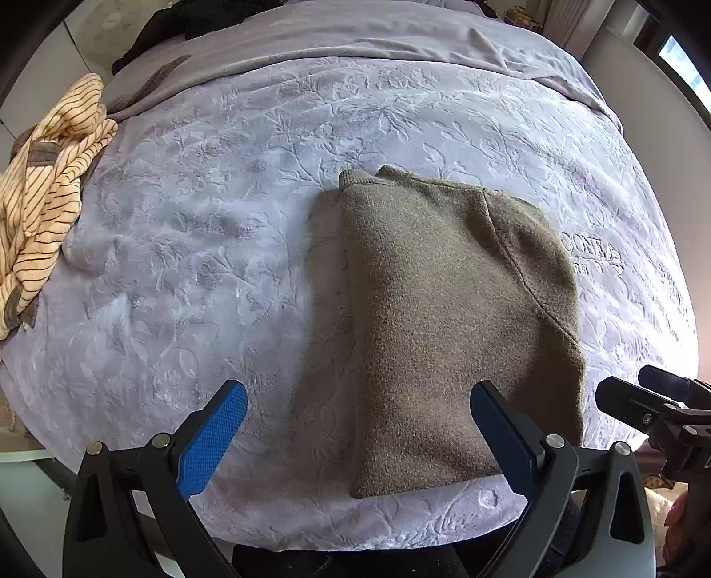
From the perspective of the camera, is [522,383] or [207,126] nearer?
[522,383]

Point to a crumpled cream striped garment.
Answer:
(42, 195)

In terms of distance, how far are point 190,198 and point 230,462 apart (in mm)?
305

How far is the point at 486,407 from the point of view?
93mm

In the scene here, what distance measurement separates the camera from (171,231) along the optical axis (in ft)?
0.874

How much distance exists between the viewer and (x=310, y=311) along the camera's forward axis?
9.41 inches

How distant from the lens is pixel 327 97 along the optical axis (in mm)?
307

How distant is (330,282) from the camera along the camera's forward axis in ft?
0.805

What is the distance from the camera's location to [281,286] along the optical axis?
0.247m

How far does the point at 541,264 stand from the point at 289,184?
0.269 m

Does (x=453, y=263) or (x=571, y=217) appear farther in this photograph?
(x=571, y=217)

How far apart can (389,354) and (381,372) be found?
0.014m

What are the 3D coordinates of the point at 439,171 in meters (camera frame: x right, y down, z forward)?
(0.094, -0.150, 0.282)

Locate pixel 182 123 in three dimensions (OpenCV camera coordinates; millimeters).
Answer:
(-291, -296, 311)

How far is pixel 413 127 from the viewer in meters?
0.295

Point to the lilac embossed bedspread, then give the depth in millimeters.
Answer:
(200, 248), 262 millimeters

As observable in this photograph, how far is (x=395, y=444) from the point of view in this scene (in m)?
0.164

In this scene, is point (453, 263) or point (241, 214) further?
point (241, 214)

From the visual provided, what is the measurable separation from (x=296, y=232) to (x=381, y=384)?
0.170m
